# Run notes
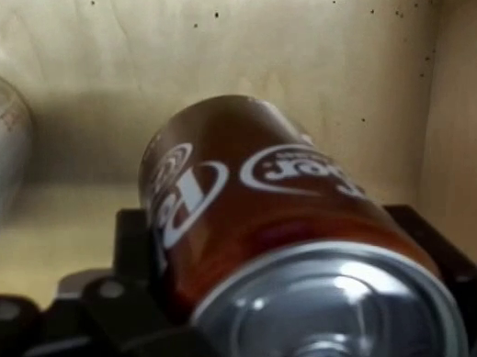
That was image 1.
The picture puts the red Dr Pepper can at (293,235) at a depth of 125 millimeters.
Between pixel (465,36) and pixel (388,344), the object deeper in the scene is pixel (465,36).
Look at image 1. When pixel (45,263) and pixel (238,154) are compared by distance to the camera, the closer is pixel (238,154).
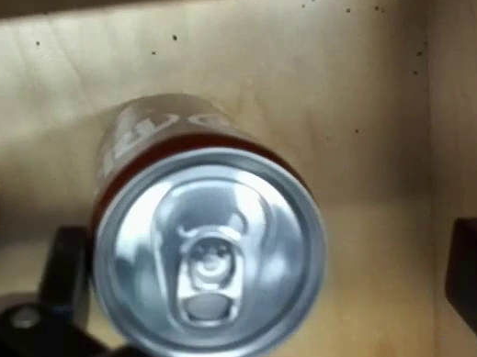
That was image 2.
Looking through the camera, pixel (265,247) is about 152 millimeters away.
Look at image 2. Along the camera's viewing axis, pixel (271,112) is 261 millimeters out.
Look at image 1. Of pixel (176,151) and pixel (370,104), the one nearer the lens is pixel (176,151).
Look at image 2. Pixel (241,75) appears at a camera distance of 257 millimeters.
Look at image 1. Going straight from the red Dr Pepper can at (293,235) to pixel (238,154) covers 37 millimeters.
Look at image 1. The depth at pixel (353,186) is 150 millimeters.
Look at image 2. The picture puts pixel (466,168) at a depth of 241 millimeters.
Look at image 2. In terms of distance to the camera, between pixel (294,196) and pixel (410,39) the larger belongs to pixel (410,39).
